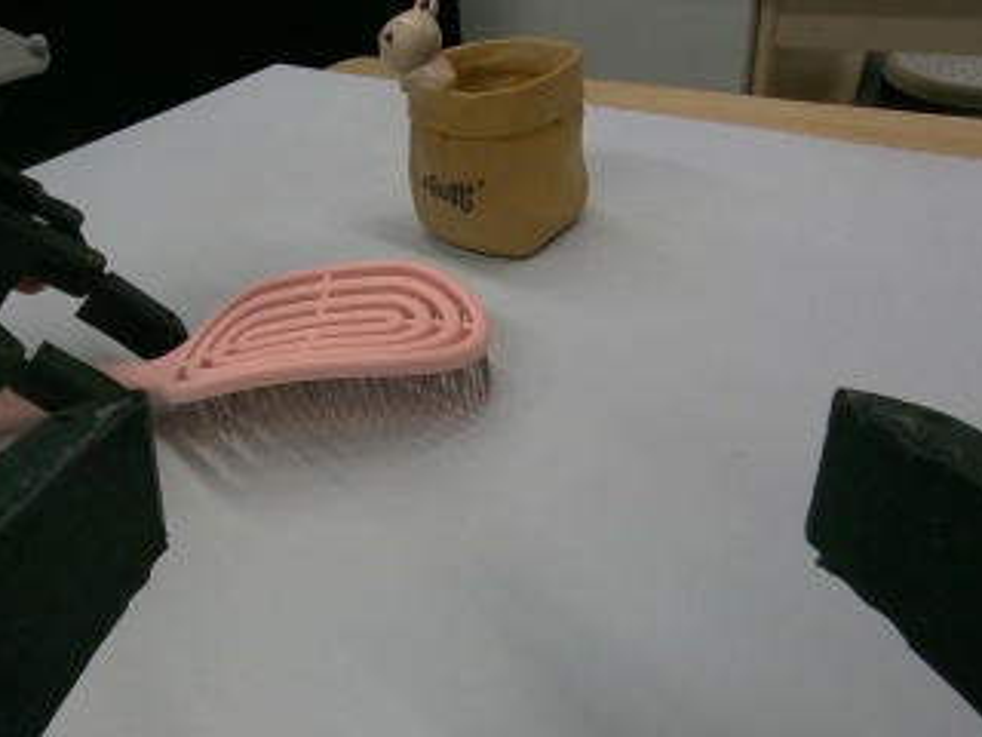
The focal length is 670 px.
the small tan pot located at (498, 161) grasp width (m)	0.076
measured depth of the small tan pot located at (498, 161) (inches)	10.9
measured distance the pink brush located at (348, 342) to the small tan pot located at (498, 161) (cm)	10.9
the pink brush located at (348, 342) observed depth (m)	0.224
